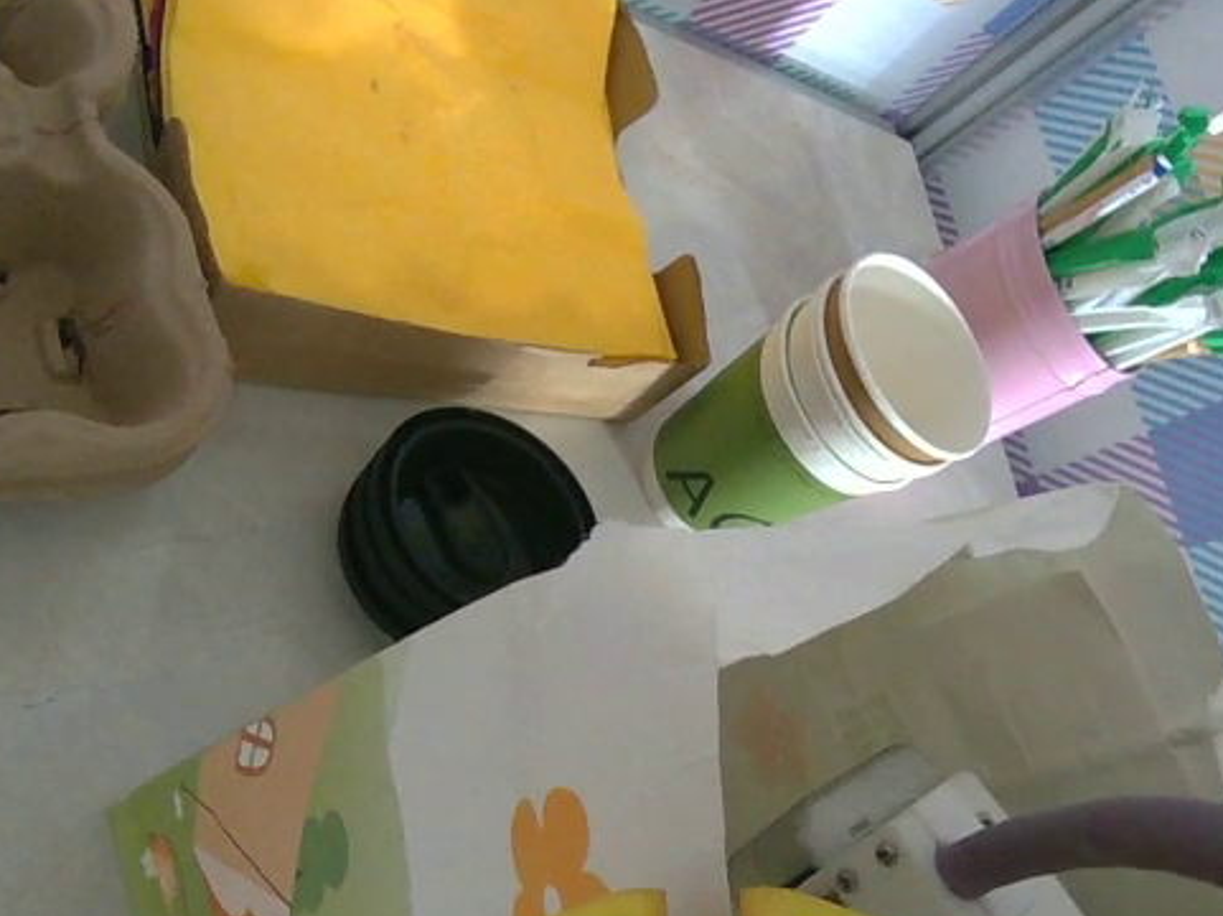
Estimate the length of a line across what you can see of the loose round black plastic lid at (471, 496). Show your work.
True size ~ 9.0 cm
Edge pixels: (339, 558), (558, 457)
Apparent size = sqrt((558 - 339)**2 + (558 - 457)**2) = 241 px
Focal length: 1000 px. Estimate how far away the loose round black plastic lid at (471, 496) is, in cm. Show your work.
Distance from the camera = focal length * true size / apparent size = 1000 * 9.0 / 241 = 37.3 cm
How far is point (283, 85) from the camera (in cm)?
36.2
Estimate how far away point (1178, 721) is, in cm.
19.4
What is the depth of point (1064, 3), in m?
0.700
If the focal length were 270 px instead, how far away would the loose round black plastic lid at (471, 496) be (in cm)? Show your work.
Distance from the camera = focal length * true size / apparent size = 270 * 9.0 / 241 = 10.1 cm
